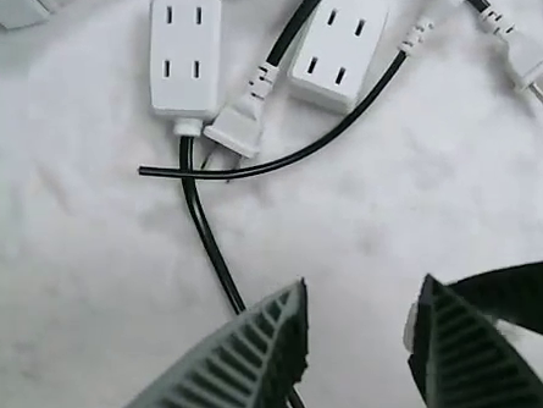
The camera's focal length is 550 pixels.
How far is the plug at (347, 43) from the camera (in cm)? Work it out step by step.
Actual size ≈ 2.9 cm
Edges: (305, 28), (374, 53)
Apparent size = sqrt((374 - 305)^2 + (53 - 28)^2) = 73 px
Depth = focal length * actual size / apparent size = 550 * 2.9 / 73 = 21.8 cm
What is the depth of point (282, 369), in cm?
10.5
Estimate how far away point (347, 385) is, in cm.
23.4
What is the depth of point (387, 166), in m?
0.24
